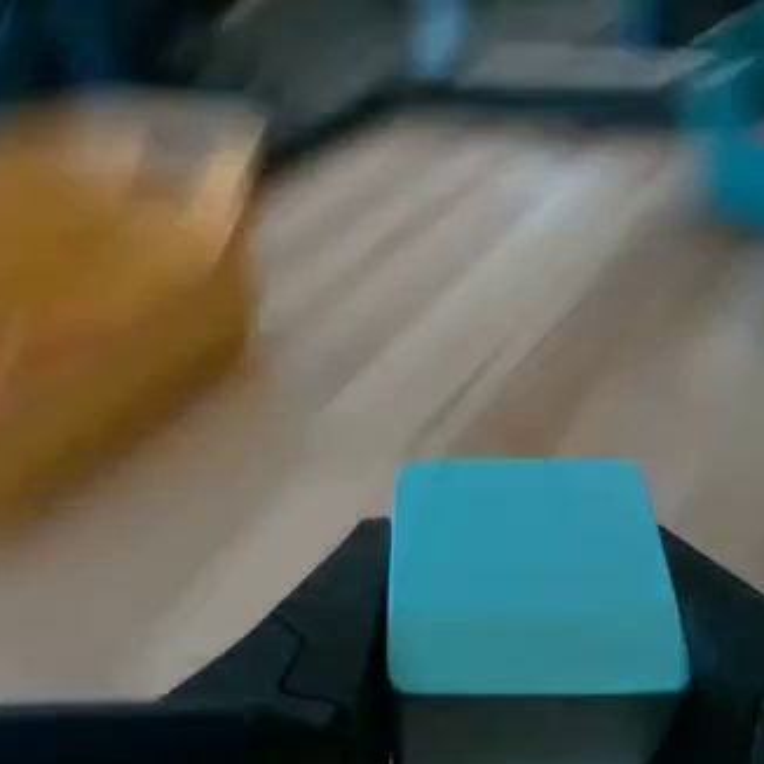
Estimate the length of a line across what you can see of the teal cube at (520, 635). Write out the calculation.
Real size ≈ 3.0 cm
Opposite edges: (387, 635), (683, 635)
Size in the image = 683 − 387 = 296 px
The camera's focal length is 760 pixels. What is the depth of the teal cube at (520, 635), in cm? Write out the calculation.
Distance = focal length × real size ÷ size in the image = 760 × 3.0 ÷ 296 = 7.7 cm
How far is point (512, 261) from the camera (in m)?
0.372
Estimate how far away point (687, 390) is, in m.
0.278
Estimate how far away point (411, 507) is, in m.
0.088
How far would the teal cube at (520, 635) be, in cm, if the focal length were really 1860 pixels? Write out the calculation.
Distance = focal length × real size ÷ size in the image = 1860 × 3.0 ÷ 296 = 18.9 cm
